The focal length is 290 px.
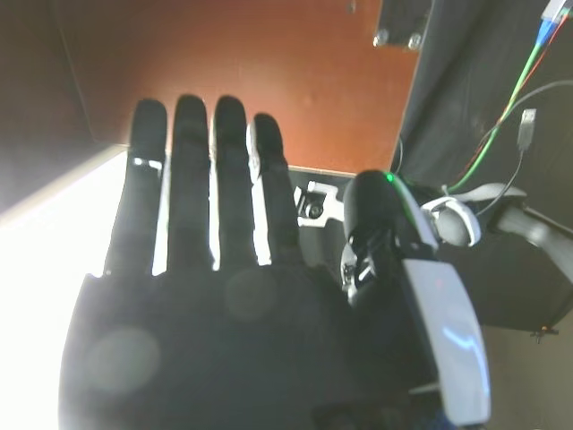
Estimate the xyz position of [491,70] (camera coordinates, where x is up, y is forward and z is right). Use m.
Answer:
(0.348, 0.589, 0.440)

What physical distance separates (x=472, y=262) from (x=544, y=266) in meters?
0.230

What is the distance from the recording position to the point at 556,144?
2.170 ft

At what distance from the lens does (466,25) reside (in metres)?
0.547

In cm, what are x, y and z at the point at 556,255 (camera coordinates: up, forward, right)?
(-3.8, 41.4, 41.1)

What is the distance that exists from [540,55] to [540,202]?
23.72 inches

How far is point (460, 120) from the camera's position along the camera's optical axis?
0.663 meters

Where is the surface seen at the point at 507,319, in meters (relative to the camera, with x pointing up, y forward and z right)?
(-0.323, 1.005, 0.802)

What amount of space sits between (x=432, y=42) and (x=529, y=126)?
1.256 ft

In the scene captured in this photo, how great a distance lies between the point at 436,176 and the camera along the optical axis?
75.9cm

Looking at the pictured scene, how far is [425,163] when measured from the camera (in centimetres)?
74.4

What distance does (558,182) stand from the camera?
2.338 feet

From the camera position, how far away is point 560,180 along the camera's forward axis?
71.0 centimetres

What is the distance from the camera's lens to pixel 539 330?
1017mm

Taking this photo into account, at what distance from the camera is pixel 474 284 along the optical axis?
3.074 feet
